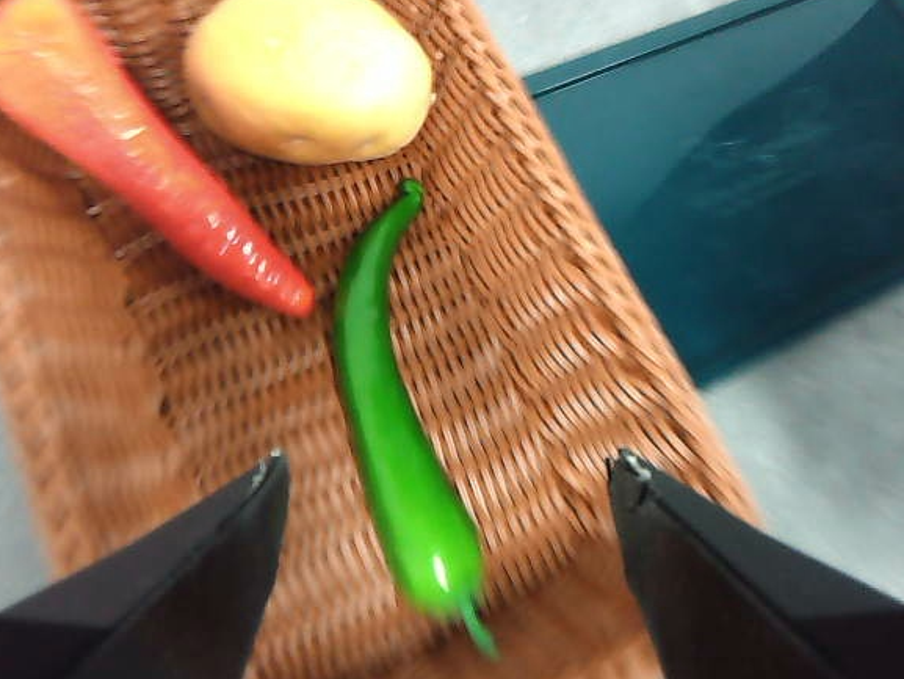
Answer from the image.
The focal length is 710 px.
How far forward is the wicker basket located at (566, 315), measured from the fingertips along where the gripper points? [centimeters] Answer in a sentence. The approach depth from the fingertips to the wicker basket located at (566, 315) is about 12.9 cm.
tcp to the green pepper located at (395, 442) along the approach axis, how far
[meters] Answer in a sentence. Counting only the direction the gripper points, the green pepper located at (395, 442) is ahead of the jaw tips by 0.095 m.
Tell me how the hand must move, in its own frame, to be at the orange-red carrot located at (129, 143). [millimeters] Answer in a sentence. Move the gripper 106 mm left, 47 mm up and 126 mm forward.
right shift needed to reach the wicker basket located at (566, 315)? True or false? true
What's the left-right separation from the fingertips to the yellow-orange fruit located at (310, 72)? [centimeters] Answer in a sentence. Measured left/right from the fingertips, the yellow-orange fruit located at (310, 72) sits 4.9 cm left.
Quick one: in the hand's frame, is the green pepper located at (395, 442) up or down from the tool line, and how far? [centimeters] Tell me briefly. Move the gripper 4.6 cm down.
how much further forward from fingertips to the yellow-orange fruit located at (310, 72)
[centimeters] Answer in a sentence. To be level with the yellow-orange fruit located at (310, 72), the gripper must still advance 14.8 cm.
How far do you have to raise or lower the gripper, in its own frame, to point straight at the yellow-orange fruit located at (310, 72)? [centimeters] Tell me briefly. It's 6.9 cm up.
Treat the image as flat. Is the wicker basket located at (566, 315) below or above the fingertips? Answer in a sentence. The wicker basket located at (566, 315) appears above the fingertips in the image.
